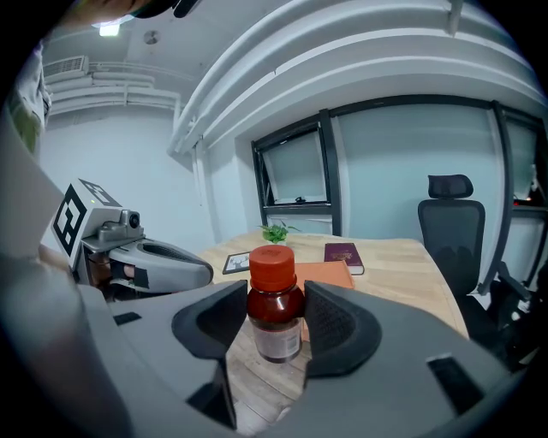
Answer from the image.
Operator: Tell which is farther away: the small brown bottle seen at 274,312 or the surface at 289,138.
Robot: The surface at 289,138
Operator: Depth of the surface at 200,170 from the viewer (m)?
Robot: 1.636 metres
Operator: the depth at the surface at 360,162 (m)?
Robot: 0.949 metres
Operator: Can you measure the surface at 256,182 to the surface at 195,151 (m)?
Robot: 1.054 metres
